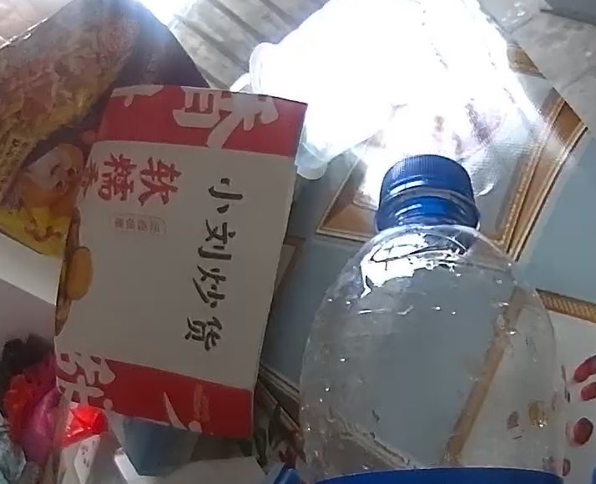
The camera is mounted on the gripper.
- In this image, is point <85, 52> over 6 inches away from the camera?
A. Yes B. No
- A
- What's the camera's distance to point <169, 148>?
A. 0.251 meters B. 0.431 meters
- A
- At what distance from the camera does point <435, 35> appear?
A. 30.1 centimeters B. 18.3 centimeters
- A
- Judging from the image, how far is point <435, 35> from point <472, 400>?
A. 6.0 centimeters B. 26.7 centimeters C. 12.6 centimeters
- B
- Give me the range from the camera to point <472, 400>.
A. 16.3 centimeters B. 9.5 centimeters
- B
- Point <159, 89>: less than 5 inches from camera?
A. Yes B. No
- B
